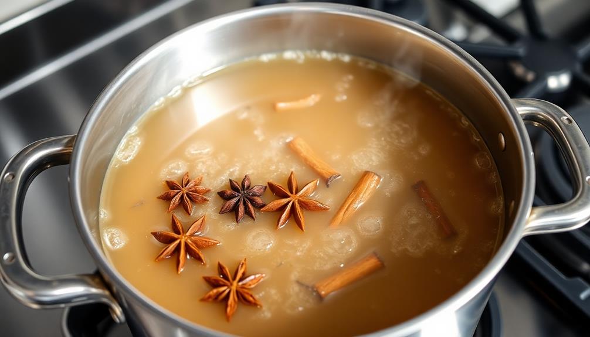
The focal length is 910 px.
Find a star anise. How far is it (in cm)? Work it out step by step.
Location: (183, 242)
Opposite edges: (156, 256), (218, 241)
Apparent size = √((218 − 156)² + (256 − 241)²) = 64 px
True size ≈ 3.0 cm
Distance from the camera = focal length × true size ÷ apparent size = 910 × 3.0 ÷ 64 = 42.7 cm
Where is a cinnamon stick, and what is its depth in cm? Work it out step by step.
Location: (349, 275)
Opposite edges: (316, 291), (380, 259)
Apparent size = √((380 − 316)² + (291 − 259)²) = 72 px
True size ≈ 3.3 cm
Distance from the camera = focal length × true size ÷ apparent size = 910 × 3.3 ÷ 72 = 41.7 cm
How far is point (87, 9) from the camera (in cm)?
55.0
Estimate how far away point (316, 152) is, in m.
0.464
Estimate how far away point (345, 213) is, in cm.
43.7
